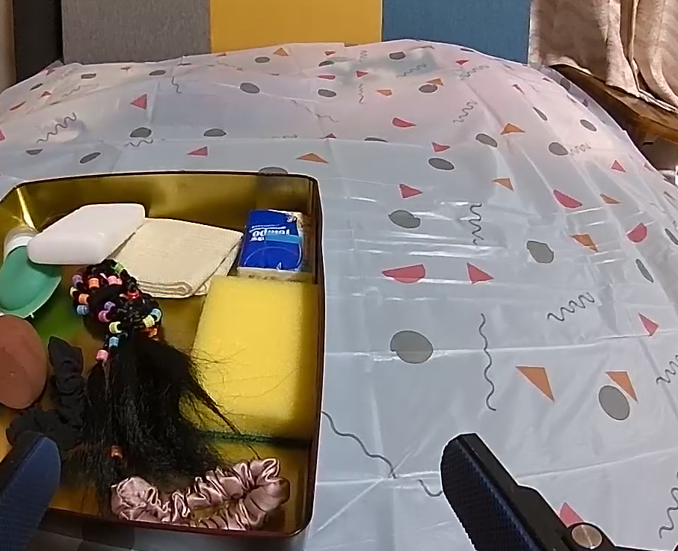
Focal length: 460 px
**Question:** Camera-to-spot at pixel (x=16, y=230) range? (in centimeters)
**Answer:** Roughly 30.2 cm.

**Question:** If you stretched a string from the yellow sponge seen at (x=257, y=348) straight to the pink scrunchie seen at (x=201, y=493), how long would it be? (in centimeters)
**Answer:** Straight line: 8.5 cm.

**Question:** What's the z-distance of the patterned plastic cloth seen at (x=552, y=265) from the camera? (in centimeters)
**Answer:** Around 41.1 cm.

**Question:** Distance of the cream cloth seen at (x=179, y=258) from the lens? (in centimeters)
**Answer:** It's roughly 31.4 cm from the lens.

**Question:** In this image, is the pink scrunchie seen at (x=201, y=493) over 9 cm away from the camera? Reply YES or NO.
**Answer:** YES.

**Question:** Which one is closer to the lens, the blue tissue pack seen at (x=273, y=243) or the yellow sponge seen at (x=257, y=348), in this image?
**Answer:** Going with the yellow sponge.

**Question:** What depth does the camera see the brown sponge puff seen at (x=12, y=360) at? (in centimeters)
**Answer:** 21.1 cm.

